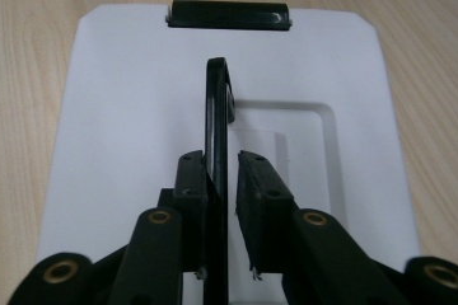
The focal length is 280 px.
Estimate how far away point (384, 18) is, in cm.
19.0
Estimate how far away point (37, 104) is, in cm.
16.9
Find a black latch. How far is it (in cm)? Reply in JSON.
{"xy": [194, 14], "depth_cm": 15.0}
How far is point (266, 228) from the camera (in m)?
0.073
